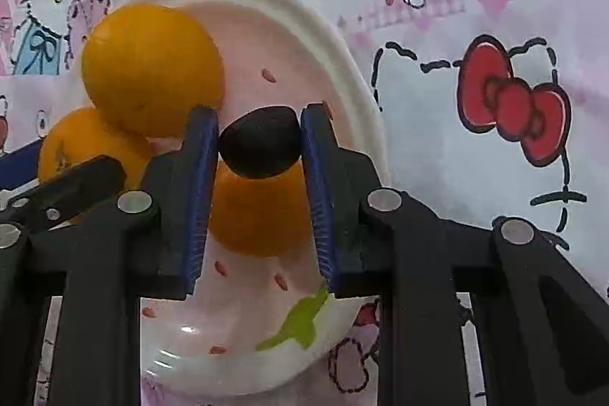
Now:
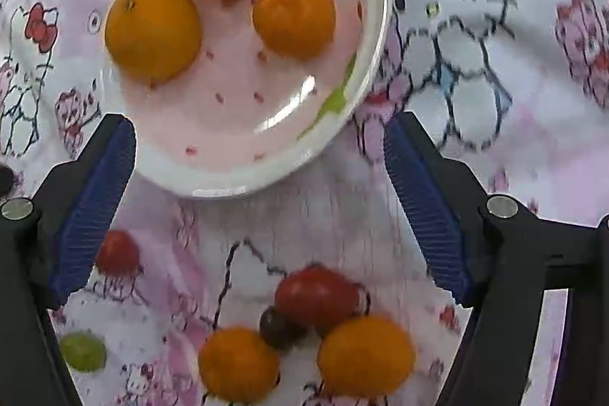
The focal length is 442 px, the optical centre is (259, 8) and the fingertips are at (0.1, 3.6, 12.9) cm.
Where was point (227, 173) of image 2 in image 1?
[181, 356]
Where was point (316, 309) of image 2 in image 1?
out of view
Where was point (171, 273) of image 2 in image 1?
[141, 405]
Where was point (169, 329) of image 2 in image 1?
out of view
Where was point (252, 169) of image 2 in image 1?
[209, 363]
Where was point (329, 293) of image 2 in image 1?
out of view
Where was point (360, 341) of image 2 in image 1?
out of view
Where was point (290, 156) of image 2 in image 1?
[249, 371]
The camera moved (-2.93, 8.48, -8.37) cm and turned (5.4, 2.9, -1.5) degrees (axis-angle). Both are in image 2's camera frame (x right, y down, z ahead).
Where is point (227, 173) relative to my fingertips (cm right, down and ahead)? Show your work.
In image 1: (181, 356)
Lens distortion: too large to triangulate
Depth by eye ≈ 21.6 cm
Right of the camera ≈ -1.6 cm
Down from the camera ≈ 8.5 cm
From the fingertips = (right, down, depth) - fingertips = (-1.6, 8.5, 21.6) - (0.1, 3.6, 12.9) = (-1.7, 4.9, 8.7) cm
Between the fingers? no
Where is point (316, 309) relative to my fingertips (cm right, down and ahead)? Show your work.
In image 1: out of view, so can't triangulate
Depth by eye ≈ 16.3 cm
Right of the camera ≈ 2.6 cm
Down from the camera ≈ 13.5 cm
From the fingertips = (right, down, depth) - fingertips = (2.6, 13.5, 16.3) - (0.1, 3.6, 12.9) = (2.5, 9.9, 3.4) cm
Between the fingers? no
